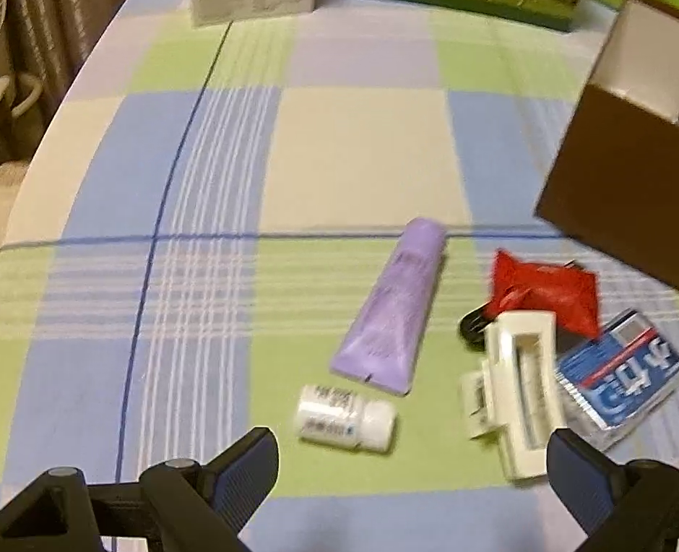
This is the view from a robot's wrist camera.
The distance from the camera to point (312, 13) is 54.1 centimeters.
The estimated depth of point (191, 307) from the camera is 31.7 centimeters.
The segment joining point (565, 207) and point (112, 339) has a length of 30.5 centimeters.
